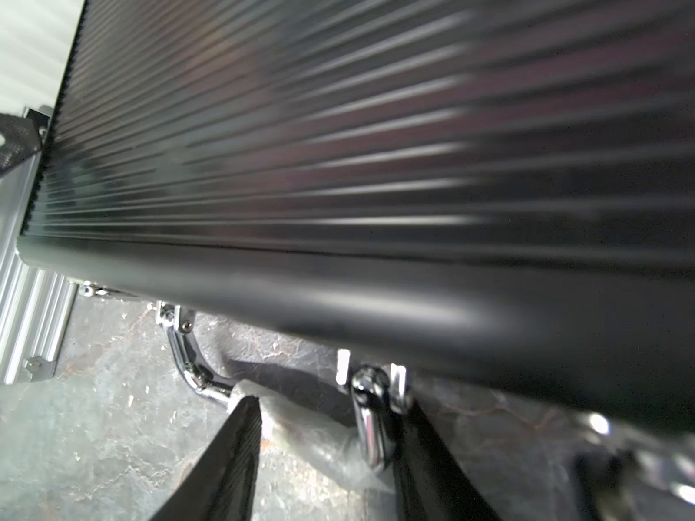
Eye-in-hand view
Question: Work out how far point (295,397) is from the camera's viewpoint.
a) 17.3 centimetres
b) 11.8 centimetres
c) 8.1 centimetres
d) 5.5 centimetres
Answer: b)

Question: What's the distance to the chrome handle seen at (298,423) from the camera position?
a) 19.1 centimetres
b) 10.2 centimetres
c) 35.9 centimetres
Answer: b)

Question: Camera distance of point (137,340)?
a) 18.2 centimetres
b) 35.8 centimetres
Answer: a)

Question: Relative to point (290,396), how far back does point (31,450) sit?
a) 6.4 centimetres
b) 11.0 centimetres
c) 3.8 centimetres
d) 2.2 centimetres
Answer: b)

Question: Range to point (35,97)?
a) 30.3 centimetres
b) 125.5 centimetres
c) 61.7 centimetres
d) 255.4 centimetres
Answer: a)

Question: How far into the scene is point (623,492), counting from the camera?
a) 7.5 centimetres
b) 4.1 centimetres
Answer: a)

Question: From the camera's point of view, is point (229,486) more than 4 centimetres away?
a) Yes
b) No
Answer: a)

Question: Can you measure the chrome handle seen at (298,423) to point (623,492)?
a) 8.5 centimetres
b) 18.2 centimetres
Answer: a)

